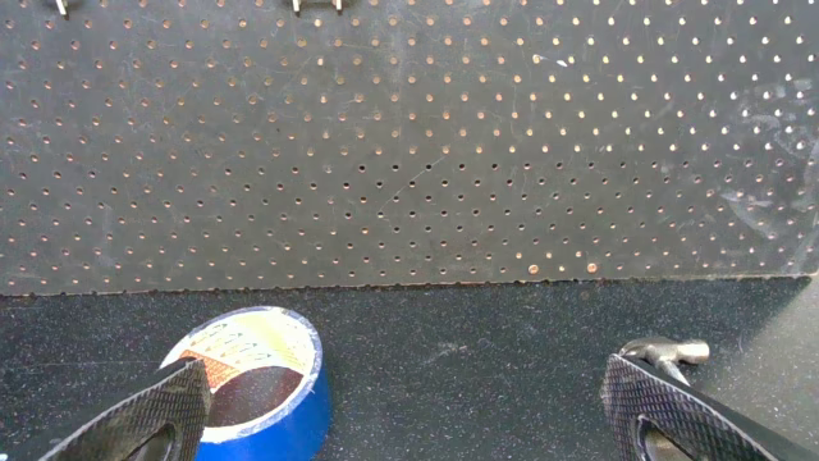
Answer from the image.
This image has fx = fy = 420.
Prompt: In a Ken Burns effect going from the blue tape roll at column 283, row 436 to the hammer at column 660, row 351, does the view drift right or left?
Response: right

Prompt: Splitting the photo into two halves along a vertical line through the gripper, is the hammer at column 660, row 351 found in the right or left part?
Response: right

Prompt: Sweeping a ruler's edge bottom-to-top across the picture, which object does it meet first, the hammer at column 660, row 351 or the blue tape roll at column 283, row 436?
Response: the blue tape roll

